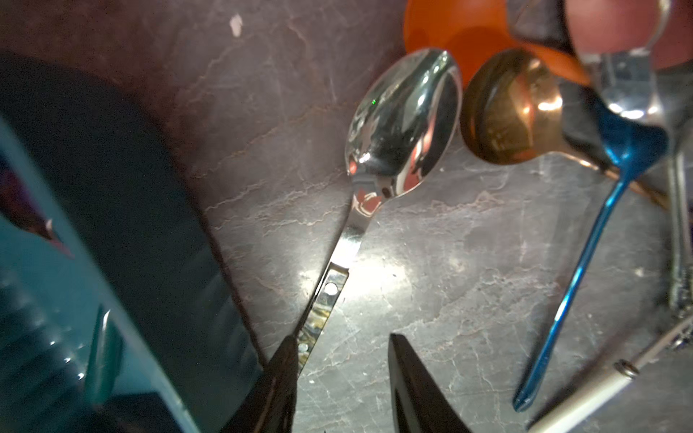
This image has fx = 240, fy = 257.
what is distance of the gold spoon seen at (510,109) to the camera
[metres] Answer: 0.097 m
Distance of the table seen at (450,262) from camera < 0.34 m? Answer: yes
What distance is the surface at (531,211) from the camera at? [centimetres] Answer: 12.7 cm
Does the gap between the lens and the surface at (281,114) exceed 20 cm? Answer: no
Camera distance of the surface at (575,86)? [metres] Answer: 0.108 m
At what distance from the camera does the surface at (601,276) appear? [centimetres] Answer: 13.8 cm
